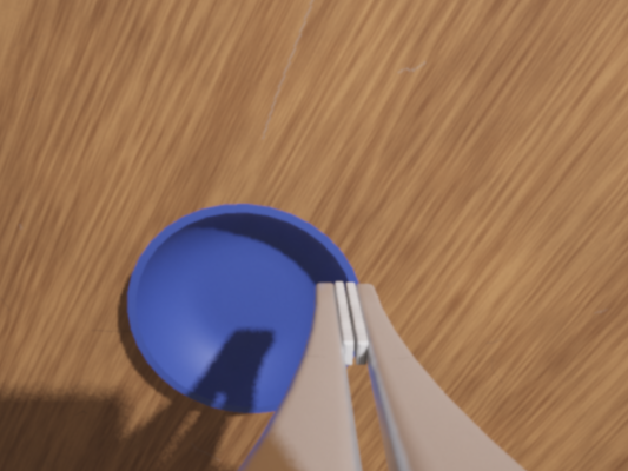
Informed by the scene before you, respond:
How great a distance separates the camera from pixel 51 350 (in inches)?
7.60

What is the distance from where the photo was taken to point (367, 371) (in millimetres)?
196

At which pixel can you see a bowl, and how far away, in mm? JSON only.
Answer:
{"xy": [231, 303], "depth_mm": 181}

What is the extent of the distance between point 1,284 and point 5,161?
0.051 meters

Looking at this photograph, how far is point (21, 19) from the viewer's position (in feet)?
0.493

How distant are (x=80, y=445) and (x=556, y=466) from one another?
22.0 cm

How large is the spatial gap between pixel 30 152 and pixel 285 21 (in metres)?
0.103

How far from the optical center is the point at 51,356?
0.636ft

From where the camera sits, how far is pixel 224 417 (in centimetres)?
20.4

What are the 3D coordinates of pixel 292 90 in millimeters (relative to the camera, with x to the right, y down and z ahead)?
(-7, -50, 158)

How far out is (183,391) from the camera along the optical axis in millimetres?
174

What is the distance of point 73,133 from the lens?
0.534ft

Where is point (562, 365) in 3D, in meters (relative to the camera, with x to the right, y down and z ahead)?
(0.104, 0.055, 0.194)

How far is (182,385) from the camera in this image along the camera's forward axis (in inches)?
6.83

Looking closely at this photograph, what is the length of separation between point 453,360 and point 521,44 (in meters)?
0.123
